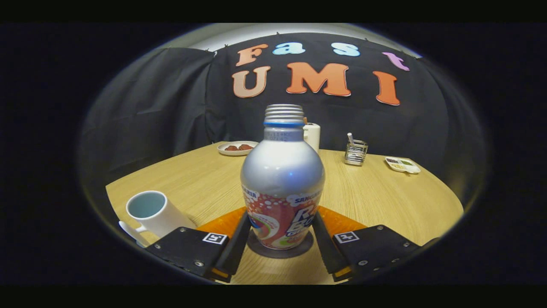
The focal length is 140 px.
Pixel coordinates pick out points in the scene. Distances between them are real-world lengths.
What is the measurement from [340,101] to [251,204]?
0.76 metres

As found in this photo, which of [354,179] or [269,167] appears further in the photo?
[354,179]

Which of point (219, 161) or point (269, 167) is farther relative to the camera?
point (219, 161)

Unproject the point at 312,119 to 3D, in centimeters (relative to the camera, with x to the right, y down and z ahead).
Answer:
(20.0, -23.9, 74.5)

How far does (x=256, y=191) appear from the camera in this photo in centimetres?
9.1

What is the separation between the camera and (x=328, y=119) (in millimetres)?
705

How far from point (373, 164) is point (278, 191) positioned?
0.56 metres

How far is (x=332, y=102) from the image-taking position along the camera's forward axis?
2.177 feet

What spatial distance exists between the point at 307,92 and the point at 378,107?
425mm

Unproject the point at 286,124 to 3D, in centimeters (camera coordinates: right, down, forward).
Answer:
(0.6, -2.5, 9.0)

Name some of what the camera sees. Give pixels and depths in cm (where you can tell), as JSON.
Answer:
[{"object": "small white tray", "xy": [402, 164]}, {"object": "dark round coaster", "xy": [280, 254], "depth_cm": 13.4}, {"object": "wire holder", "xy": [355, 152]}, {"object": "small plate", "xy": [236, 148]}, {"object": "white container", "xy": [312, 136], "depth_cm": 51.0}, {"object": "round wooden worktop", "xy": [384, 201], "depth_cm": 23.4}]

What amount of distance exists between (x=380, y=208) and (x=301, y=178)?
26.8cm

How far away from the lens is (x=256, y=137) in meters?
0.93

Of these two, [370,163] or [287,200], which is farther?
[370,163]

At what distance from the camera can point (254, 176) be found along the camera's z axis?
3.58 inches

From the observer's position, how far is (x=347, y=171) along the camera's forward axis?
42.6 cm

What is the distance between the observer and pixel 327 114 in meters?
0.70

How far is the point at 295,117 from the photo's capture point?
3.60 inches
